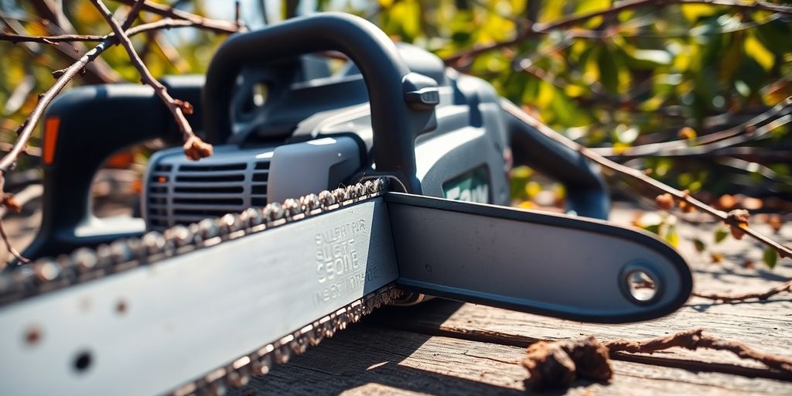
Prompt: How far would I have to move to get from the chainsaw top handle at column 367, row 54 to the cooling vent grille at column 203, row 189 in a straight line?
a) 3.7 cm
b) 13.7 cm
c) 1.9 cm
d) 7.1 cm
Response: b) 13.7 cm

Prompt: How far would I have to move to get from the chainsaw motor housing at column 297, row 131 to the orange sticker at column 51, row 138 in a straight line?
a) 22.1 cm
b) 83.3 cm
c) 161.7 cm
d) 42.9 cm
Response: a) 22.1 cm

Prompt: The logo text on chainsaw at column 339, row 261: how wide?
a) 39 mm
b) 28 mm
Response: a) 39 mm

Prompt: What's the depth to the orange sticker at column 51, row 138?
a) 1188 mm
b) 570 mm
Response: b) 570 mm

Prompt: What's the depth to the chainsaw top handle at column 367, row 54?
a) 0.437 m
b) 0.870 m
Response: a) 0.437 m

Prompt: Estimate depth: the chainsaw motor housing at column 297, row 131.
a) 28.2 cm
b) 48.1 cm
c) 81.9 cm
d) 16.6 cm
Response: b) 48.1 cm

